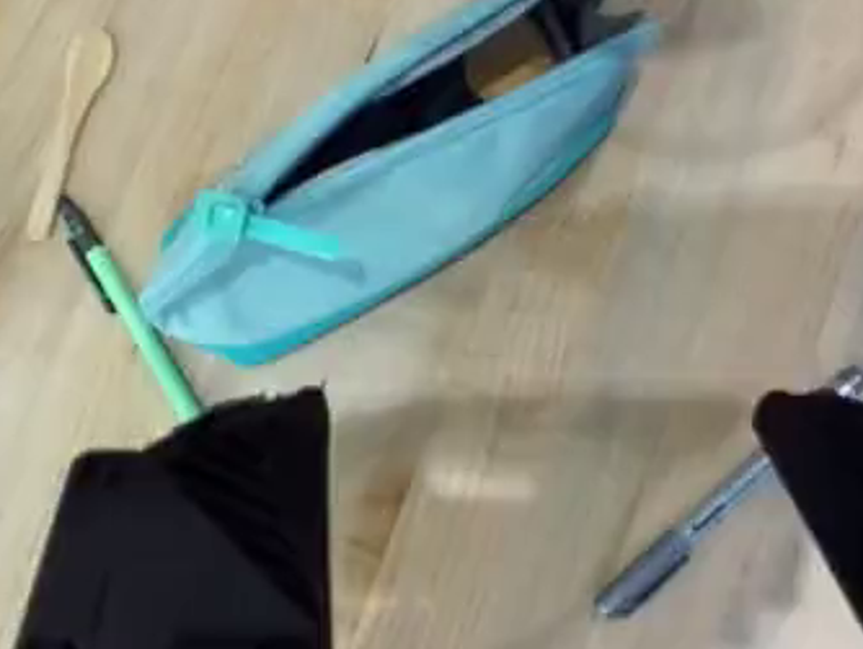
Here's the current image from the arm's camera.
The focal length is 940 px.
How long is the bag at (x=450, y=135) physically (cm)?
Approximately 23.5cm.
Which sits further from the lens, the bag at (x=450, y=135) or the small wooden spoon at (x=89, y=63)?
The small wooden spoon.
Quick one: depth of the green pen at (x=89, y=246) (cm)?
Approximately 45.3cm.
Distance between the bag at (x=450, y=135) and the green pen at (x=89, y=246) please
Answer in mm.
Approximately 199mm.
